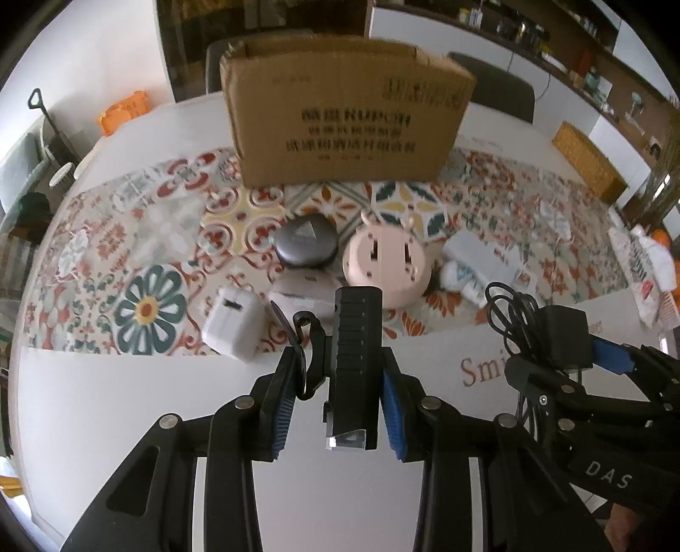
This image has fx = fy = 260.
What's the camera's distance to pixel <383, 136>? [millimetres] 221mm.
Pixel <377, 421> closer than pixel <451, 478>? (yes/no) No.
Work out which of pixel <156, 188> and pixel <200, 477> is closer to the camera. Pixel <200, 477>.
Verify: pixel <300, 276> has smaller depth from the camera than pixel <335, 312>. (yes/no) No.
